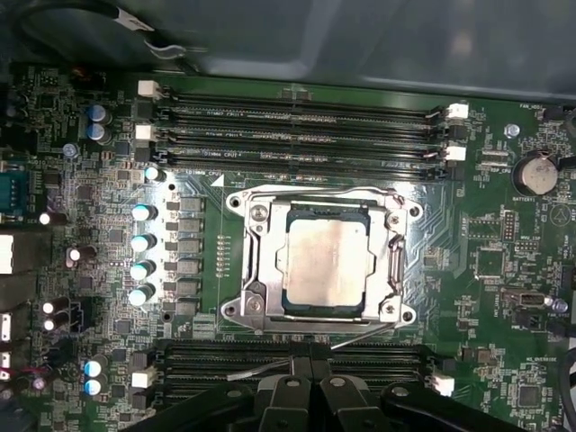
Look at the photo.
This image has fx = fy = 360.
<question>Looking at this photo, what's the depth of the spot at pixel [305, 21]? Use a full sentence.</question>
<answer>The depth at the spot at pixel [305, 21] is 5.2 inches.</answer>
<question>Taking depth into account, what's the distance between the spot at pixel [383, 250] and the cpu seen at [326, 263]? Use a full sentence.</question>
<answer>The actual distance between the spot at pixel [383, 250] and the cpu seen at [326, 263] is close to 1.2 inches.</answer>
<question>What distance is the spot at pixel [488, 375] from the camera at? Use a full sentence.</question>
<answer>The depth of the spot at pixel [488, 375] is 7.8 inches.</answer>
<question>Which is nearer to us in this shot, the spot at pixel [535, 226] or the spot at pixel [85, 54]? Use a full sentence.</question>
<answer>For the spot at pixel [535, 226] versus the spot at pixel [85, 54], closer to the camera is the spot at pixel [85, 54].</answer>
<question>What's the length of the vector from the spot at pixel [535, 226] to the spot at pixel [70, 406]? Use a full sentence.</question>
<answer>distance from the spot at pixel [535, 226] to the spot at pixel [70, 406] is roughly 10.5 inches</answer>
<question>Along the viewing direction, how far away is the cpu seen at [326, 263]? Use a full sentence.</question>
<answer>The cpu seen at [326, 263] is at a depth of 7.1 inches.</answer>
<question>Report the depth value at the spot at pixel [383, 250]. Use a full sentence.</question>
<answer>The spot at pixel [383, 250] appears at a camera distance of 7.2 inches.</answer>
